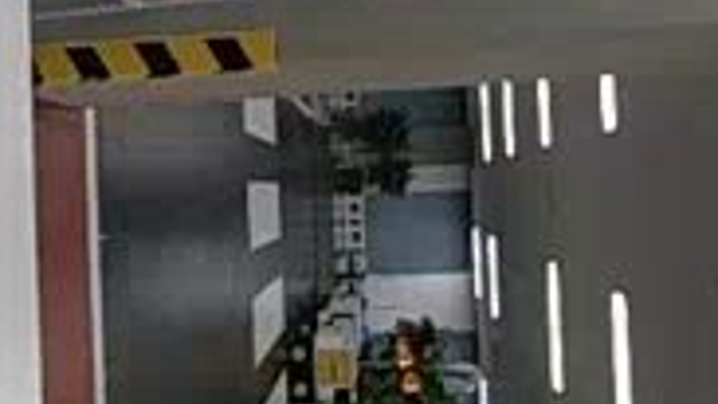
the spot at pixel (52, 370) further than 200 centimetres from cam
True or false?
true
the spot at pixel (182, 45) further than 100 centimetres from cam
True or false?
true
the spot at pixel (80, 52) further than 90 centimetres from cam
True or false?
true
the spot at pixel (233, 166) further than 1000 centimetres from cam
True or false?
false
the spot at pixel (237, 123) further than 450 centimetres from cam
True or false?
true
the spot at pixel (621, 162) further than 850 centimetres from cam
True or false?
false
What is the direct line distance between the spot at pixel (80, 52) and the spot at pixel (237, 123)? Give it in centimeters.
436
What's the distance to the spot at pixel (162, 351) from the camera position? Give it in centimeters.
402
